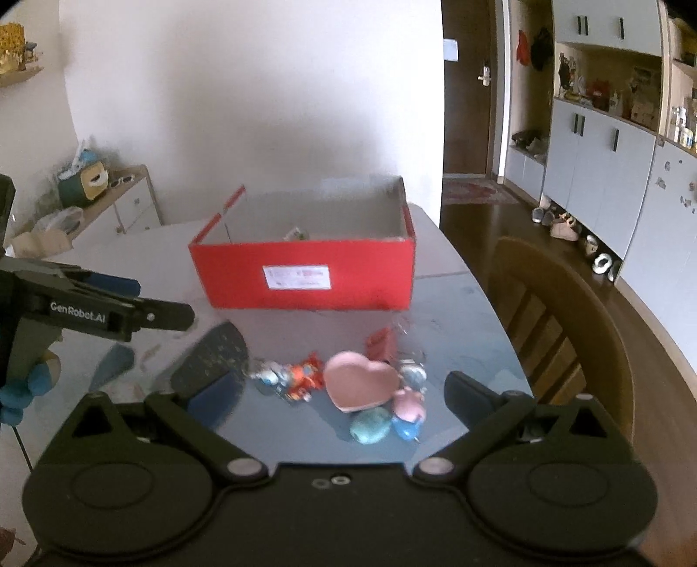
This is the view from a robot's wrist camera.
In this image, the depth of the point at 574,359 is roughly 14.2 in.
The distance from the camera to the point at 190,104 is 38.3 in.
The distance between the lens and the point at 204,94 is 37.9 in.
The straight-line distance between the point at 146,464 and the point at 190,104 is 51.5 in.
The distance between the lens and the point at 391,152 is 46.3 in.
